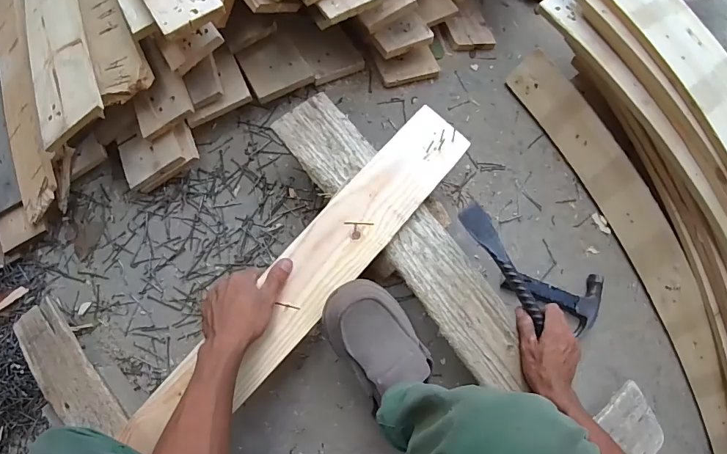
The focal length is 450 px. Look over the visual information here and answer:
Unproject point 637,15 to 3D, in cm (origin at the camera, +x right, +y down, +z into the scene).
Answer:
(43.3, -33.3, 55.2)

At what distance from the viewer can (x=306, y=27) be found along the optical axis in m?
0.746

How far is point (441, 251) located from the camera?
0.606 meters

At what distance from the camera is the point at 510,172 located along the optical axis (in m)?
0.758

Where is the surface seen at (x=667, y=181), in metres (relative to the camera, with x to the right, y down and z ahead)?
(0.527, -0.088, 0.647)

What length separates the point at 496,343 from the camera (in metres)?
0.580

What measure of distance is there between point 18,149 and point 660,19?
3.615ft

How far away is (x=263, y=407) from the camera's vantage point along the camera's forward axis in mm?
617

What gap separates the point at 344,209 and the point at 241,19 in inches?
14.92

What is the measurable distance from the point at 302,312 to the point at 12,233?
20.98 inches

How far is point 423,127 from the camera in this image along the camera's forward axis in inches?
24.71

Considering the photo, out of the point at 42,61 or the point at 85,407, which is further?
the point at 42,61

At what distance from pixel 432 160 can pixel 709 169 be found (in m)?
0.450

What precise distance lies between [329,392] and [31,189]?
584 mm

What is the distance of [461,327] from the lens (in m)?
0.583

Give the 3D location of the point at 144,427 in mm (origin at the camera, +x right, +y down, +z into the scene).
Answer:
(-273, 252, 478)

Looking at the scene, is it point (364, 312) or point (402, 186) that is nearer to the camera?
point (364, 312)

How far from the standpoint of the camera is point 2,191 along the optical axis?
0.603 m

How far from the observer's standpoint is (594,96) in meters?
0.757

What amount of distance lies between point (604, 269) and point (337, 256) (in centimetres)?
50.5
